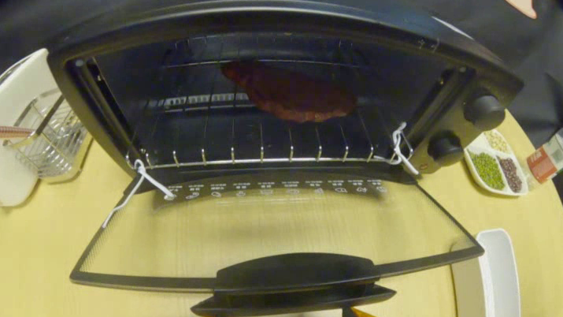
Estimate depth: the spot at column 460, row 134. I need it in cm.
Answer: About 19.6 cm
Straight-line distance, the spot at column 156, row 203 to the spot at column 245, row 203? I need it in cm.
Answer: About 8.8 cm
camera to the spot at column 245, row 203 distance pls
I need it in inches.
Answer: About 9.0 in
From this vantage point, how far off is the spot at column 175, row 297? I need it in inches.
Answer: About 6.7 in
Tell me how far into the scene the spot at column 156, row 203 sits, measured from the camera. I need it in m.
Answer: About 0.218 m
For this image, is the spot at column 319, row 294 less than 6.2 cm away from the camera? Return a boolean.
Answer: False
